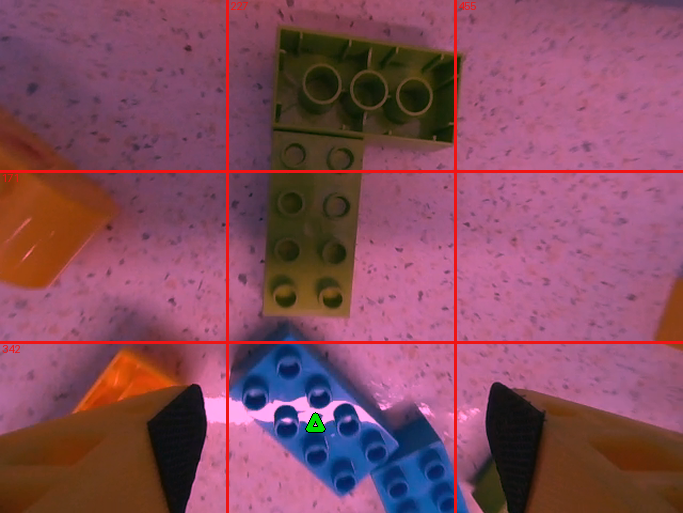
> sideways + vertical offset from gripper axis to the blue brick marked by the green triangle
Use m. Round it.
left: 0.01 metres; down: 0.05 metres
